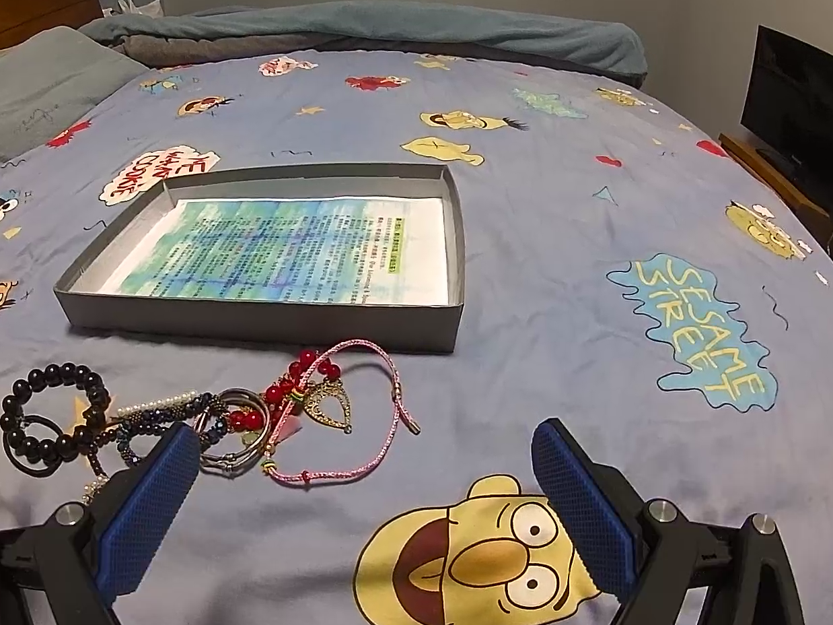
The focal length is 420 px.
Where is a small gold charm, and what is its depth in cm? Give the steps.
Pixel: (331, 388)
Edges: (303, 407), (350, 405)
Span in pixels = √((350 − 303)² + (407 − 405)²) = 47 px
Physical span ≈ 2.5 cm
Distance from the camera = focal length × physical span / span in pixels = 420 × 2.5 / 47 = 22.3 cm
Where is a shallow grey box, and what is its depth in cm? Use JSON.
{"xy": [398, 328], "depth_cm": 22.9}
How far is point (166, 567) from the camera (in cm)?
15.6
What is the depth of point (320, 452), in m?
0.194
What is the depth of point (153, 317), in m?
0.249
